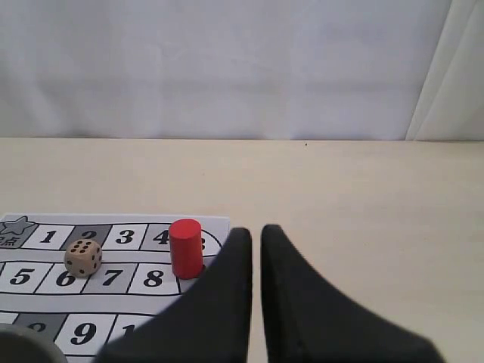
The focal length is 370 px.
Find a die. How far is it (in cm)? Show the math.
Pixel: (83, 256)
Opposite edges: (82, 239), (82, 277)
Apparent size = 277 - 239 = 38 px
Real size ≈ 3.9 cm
Depth = focal length · real size / apparent size = 370 · 3.9 / 38 = 38.0 cm
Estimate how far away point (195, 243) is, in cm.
38.5
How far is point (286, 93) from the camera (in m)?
0.70
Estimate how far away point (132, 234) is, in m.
0.47
